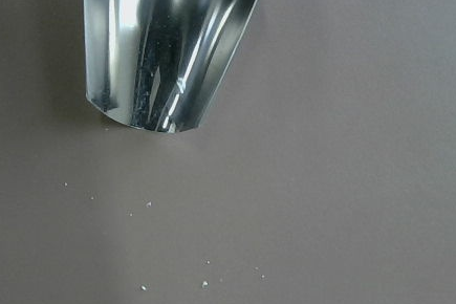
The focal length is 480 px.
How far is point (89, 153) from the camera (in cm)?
30.2
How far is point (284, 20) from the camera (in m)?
0.295
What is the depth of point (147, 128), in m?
0.291
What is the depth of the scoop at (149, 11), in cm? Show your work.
True span ≈ 9.3 cm
Edge pixels: (84, 11), (252, 11)
Span in the image = 252 − 84 = 168 px
Depth = focal length × true span ÷ span in the image = 480 × 9.3 ÷ 168 = 26.6 cm
